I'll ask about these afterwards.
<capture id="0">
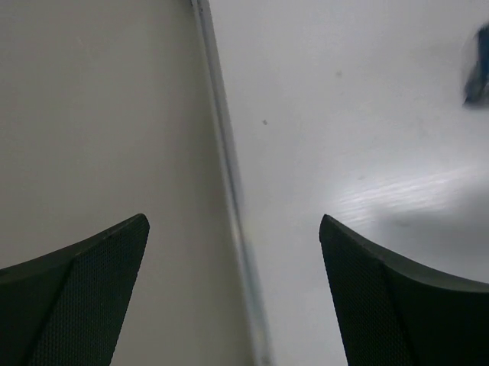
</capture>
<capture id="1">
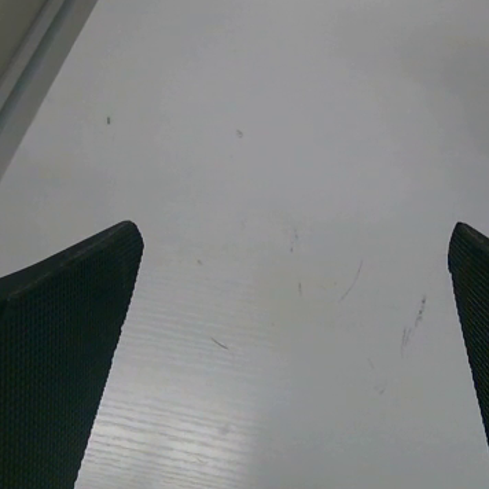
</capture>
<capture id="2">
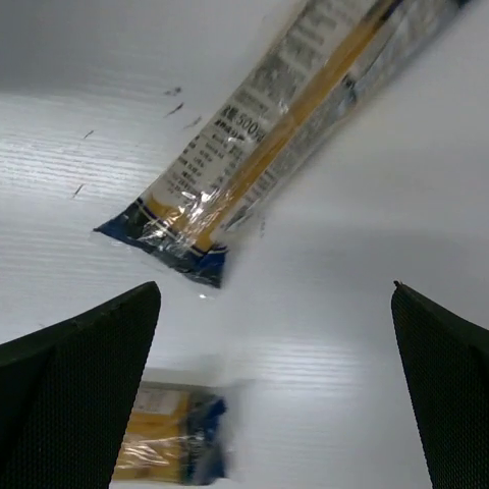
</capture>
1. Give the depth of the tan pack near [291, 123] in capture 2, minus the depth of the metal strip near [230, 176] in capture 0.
-171 mm
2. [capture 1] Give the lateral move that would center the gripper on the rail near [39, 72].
218 mm left
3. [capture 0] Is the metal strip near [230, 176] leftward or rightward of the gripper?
Left
